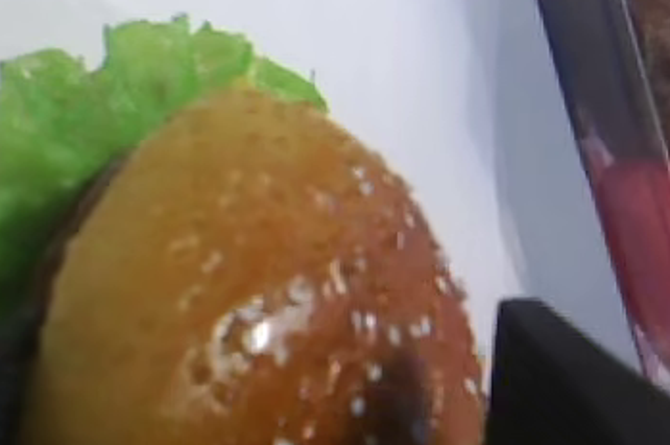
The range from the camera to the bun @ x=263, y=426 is 9.7 cm.
